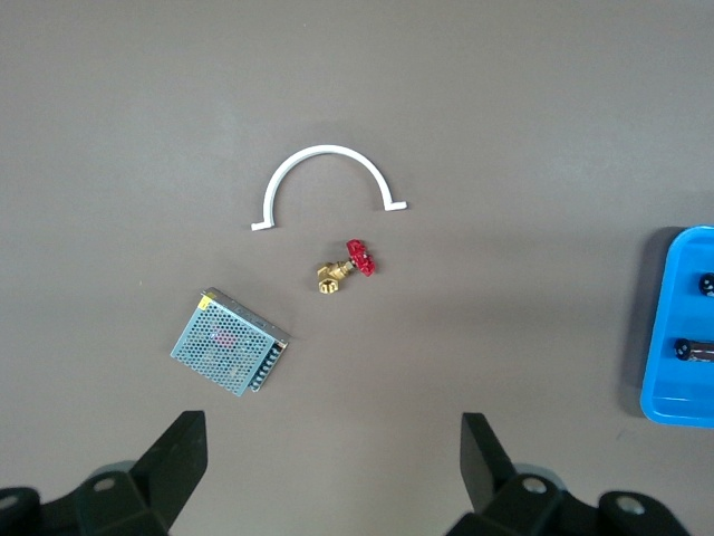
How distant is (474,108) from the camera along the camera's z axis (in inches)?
21.26

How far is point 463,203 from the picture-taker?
1.838 feet

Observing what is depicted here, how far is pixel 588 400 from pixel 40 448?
31.66 inches

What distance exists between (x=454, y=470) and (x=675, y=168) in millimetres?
503

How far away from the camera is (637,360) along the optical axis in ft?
1.928

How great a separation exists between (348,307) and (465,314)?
15.9 cm

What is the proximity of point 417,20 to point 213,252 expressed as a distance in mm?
393

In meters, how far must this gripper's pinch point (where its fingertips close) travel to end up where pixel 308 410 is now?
0.477

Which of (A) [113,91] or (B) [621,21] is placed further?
(A) [113,91]

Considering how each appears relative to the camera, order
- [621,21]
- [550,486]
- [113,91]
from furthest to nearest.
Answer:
[113,91]
[621,21]
[550,486]

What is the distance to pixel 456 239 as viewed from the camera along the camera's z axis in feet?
1.865

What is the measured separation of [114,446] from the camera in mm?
639

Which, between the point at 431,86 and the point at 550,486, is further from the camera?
the point at 431,86

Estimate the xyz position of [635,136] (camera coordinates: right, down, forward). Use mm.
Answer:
(346, -171, 539)

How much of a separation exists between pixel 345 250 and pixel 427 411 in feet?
0.839

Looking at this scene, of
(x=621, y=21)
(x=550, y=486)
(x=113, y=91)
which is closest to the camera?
(x=550, y=486)

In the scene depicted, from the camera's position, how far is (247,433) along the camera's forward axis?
62.7cm

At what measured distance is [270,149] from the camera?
55.7 centimetres

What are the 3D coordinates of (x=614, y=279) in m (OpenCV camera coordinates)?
(0.337, 0.009, 0.570)

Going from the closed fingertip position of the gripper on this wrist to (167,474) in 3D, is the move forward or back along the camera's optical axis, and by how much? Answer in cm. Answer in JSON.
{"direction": "back", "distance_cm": 4.2}

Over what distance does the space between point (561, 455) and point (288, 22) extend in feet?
2.260

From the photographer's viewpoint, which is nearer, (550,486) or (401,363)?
(550,486)

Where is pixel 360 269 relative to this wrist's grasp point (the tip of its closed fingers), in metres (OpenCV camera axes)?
(0.011, -0.066, 0.371)

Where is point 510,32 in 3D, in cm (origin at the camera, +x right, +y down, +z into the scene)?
(18.3, -29.2, 52.3)

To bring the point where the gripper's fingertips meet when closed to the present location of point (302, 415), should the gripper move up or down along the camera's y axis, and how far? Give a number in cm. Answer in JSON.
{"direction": "down", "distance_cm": 14.3}

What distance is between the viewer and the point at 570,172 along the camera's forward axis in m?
0.549

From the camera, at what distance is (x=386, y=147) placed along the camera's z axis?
55.1 centimetres
